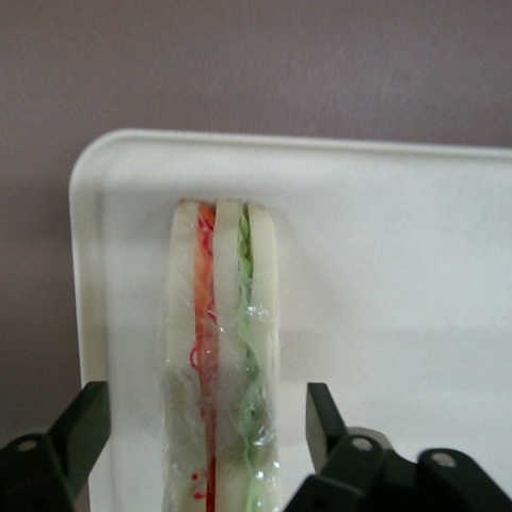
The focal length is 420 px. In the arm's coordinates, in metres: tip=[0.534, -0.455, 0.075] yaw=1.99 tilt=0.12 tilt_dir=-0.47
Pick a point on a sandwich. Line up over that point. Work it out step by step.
Sandwich: at (222, 353)
Spot straight below the gripper: (210, 394)
Error right in the picture: about 0.005 m
Error up in the picture: about 0.017 m
Picture right, in the arm's axes = (cos(yaw), sin(yaw)) = (cos(1.99), sin(1.99)) = (-0.407, 0.913)
Picture up, in the arm's axes = (-sin(yaw), cos(yaw)) = (-0.913, -0.407)
Move = error right * picture right + error up * picture up = 0.005 * (-0.407, 0.913) + 0.017 * (-0.913, -0.407) = (-0.018, -0.002) m
Goal = tip + move = (0.534, -0.455) + (-0.018, -0.002) = (0.516, -0.457) m
Length of the move = sqrt((-0.018)^2 + (-0.002)^2) = 0.018 m
Lined up already (within 0.02 m)? 0.018 < 0.02, so yes
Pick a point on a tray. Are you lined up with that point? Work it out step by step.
Tray: at (409, 277)
Spot straight below the gripper: (210, 394)
Error right in the picture: about 0.096 m
Error up in the picture: about 0.029 m
Picture right, in the arm's axes = (cos(yaw), sin(yaw)) = (cos(1.99), sin(1.99)) = (-0.407, 0.913)
Picture up, in the arm's axes = (-sin(yaw), cos(yaw)) = (-0.913, -0.407)
Move = error right * picture right + error up * picture up = 0.096 * (-0.407, 0.913) + 0.029 * (-0.913, -0.407) = (-0.066, 0.076) m
Goal = tip + move = (0.534, -0.455) + (-0.066, 0.076) = (0.468, -0.379) m
Length of the move = sqrt((-0.066)^2 + 0.076^2) = 0.101 m
Lined up (within 0.02 m)? 0.101 >= 0.02, so no
